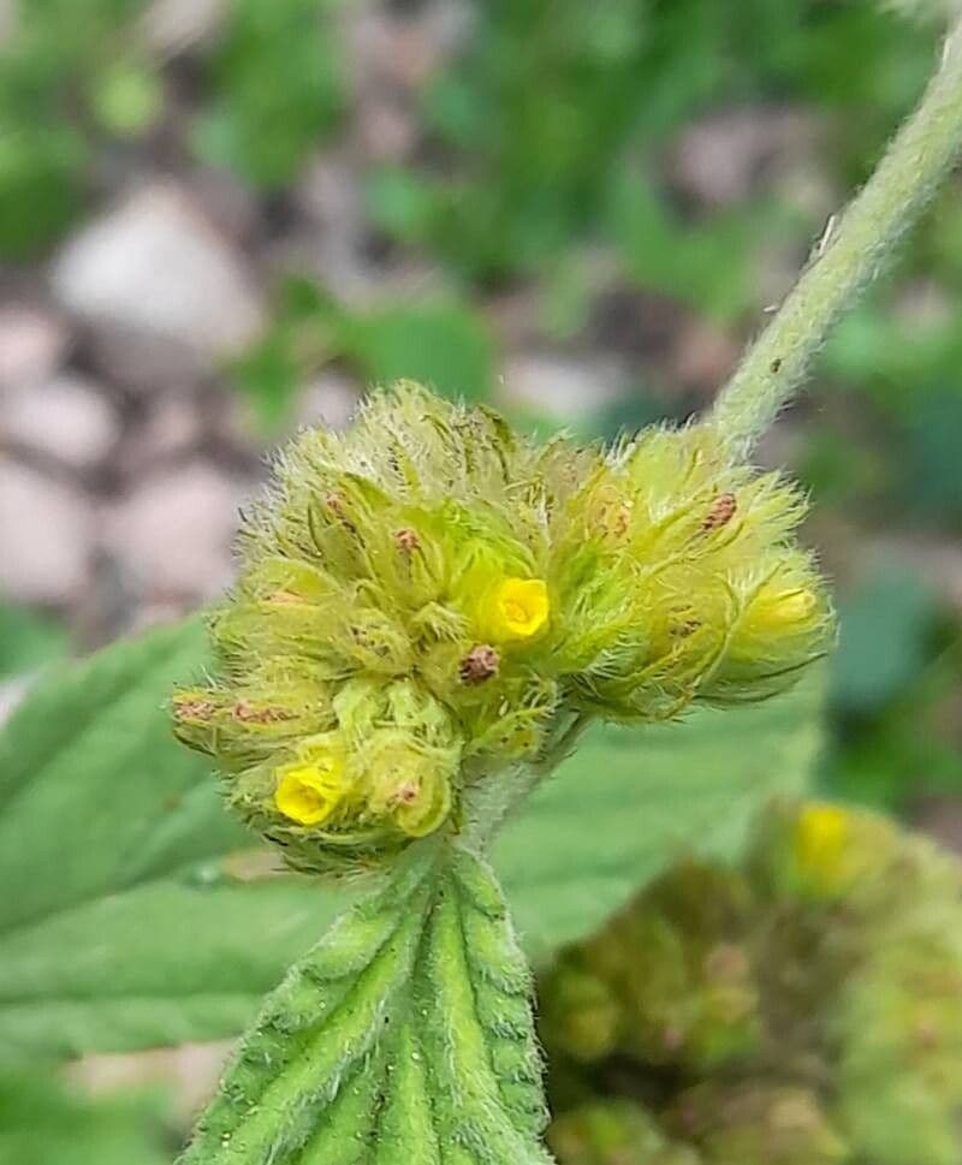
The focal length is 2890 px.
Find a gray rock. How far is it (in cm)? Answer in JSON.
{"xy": [161, 275], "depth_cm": 42.0}
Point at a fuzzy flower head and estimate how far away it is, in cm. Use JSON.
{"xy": [481, 614], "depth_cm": 12.8}
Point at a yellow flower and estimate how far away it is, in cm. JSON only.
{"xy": [310, 790], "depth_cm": 12.5}
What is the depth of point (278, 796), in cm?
12.5
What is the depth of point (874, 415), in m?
0.356
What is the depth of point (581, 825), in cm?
18.2
